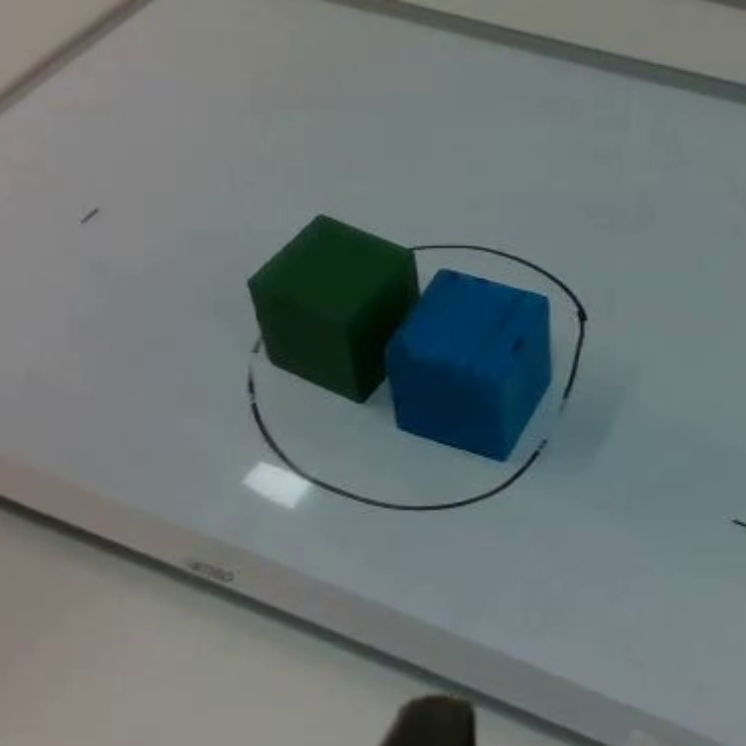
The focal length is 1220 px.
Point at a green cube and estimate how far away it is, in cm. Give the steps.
Position in the image: (335, 291)
Edge pixels: (297, 374), (357, 231)
Size in the image = sqrt((357 - 297)^2 + (374 - 231)^2) = 155 px
Physical size: about 6.5 cm
Distance from the camera = focal length * physical size / size in the image = 1220 * 6.5 / 155 = 51.2 cm
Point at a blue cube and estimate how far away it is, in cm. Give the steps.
Position in the image: (470, 357)
Edge pixels: (445, 442), (494, 282)
Size in the image = sqrt((494 - 445)^2 + (442 - 282)^2) = 167 px
Physical size: about 6.7 cm
Distance from the camera = focal length * physical size / size in the image = 1220 * 6.7 / 167 = 48.9 cm
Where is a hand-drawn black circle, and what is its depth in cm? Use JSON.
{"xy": [581, 315], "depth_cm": 55.3}
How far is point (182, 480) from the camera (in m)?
0.496
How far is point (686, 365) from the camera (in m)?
0.531
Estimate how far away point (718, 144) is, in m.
0.633
